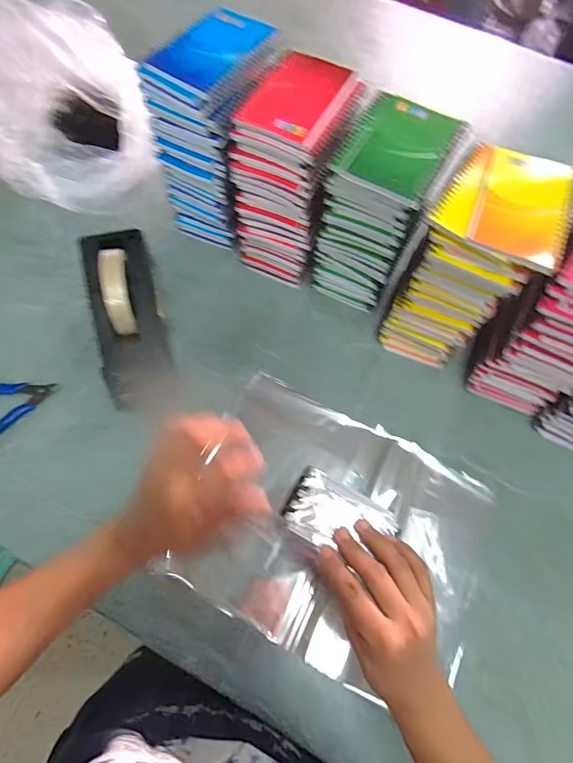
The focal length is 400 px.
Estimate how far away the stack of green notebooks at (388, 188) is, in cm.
49.2
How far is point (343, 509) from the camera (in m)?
0.333
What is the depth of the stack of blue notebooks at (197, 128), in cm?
52.7
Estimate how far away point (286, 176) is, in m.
0.452
